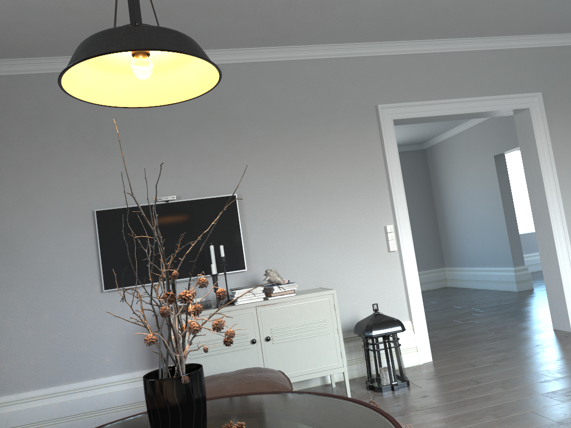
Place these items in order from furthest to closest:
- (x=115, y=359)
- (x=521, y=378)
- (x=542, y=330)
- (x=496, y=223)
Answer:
(x=496, y=223) > (x=542, y=330) > (x=115, y=359) > (x=521, y=378)

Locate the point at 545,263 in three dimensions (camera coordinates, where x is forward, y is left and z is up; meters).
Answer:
(4.64, -2.43, -0.49)

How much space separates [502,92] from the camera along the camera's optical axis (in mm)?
4563

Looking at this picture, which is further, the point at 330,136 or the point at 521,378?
the point at 330,136

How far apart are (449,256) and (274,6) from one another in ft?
22.7

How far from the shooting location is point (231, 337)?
4.02 ft

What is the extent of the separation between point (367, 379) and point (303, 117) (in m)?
2.12

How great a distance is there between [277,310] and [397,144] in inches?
252

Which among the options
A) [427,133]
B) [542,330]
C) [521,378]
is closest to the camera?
[521,378]

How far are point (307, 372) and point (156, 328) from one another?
1.18 metres

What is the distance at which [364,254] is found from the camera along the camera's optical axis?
4104 mm

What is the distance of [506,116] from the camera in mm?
7206

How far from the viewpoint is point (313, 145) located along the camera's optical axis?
411cm

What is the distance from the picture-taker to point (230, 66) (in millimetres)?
4037

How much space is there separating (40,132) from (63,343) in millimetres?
1549

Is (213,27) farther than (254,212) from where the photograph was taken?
No

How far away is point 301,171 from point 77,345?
2.15m

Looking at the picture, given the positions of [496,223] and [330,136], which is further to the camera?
[496,223]

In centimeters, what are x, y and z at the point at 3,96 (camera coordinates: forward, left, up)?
(364, 208, 84)

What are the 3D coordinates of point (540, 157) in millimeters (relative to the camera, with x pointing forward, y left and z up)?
(4552, -2348, 486)

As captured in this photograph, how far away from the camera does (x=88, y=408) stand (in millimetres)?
3491

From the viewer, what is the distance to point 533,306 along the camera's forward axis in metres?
5.93

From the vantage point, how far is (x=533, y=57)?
4.68 metres
